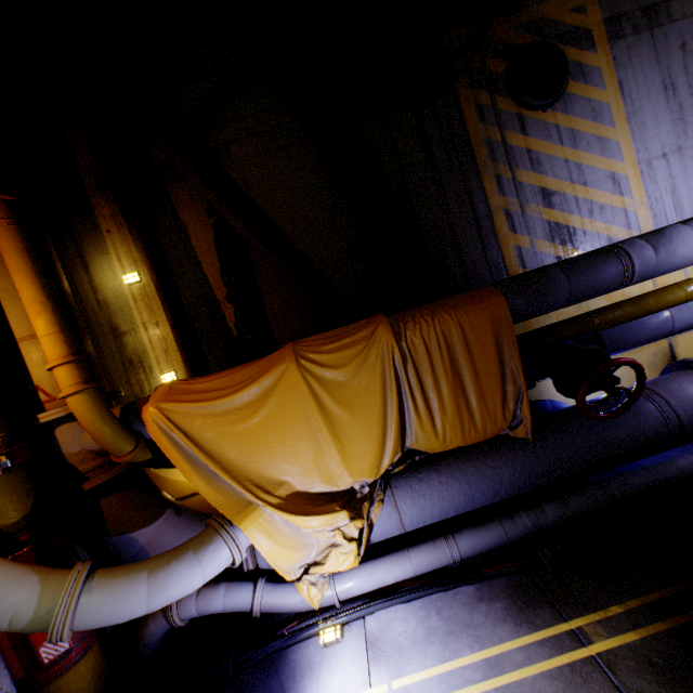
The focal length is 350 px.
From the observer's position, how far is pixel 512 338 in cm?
346

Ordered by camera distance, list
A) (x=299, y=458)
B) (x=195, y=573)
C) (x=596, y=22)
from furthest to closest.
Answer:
(x=596, y=22) → (x=299, y=458) → (x=195, y=573)

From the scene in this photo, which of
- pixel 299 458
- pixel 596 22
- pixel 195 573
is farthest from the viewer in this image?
pixel 596 22

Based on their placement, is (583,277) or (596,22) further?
(596,22)

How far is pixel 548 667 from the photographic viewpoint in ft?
7.44

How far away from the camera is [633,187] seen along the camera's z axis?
4.68m

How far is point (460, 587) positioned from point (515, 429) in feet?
5.22

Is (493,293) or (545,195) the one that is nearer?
(493,293)

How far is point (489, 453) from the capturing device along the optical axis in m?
3.72

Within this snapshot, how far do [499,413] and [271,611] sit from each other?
2.91m

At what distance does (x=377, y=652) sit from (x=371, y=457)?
4.92ft

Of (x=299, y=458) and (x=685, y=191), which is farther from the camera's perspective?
(x=685, y=191)

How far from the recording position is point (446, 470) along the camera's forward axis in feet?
12.1

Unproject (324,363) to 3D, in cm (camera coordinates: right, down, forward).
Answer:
(-22, 17, 345)

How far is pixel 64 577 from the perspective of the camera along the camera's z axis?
7.95 ft

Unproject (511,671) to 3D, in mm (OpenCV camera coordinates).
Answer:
(1102, 2172, 2312)

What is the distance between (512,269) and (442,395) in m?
2.31

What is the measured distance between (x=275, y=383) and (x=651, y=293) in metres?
4.11

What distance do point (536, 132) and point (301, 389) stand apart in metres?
4.54

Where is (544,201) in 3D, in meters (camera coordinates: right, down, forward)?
(2.65, -1.94, 4.65)

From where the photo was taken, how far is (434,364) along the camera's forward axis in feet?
11.5

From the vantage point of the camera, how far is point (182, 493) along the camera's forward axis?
4.78 meters

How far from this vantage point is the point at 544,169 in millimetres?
4617
